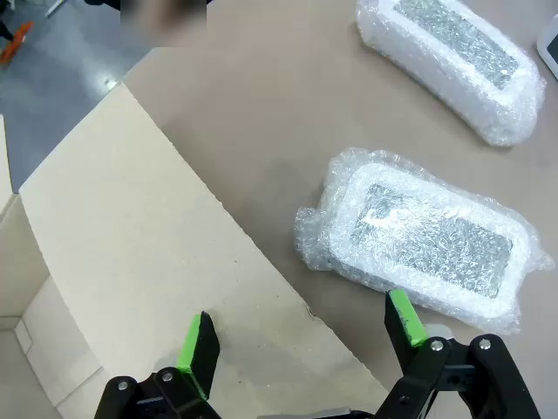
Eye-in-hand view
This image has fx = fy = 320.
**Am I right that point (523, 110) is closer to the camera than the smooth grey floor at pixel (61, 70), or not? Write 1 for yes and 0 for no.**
1

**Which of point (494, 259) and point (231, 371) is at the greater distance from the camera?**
Point (494, 259).

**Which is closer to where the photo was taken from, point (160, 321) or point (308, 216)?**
Point (160, 321).

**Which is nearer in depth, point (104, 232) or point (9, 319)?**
Point (104, 232).

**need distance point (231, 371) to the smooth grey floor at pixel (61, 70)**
180.0 cm.

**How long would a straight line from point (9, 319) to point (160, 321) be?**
31.5 cm.

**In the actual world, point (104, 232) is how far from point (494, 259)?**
26.2 cm.

